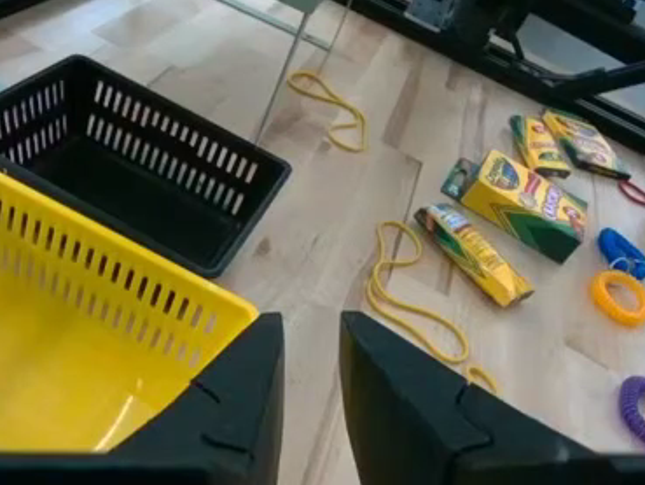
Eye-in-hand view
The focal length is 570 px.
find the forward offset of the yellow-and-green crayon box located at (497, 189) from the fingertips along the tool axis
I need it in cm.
35.0
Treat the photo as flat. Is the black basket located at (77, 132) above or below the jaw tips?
above
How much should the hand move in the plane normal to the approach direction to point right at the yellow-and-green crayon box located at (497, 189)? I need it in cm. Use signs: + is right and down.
[17.9, 6.9]
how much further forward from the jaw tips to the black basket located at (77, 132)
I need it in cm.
26.5
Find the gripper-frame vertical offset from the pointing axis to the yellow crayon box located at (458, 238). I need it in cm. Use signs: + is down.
8.8
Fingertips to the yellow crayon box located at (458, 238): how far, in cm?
32.7
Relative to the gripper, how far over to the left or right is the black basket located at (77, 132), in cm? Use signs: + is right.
-13.0
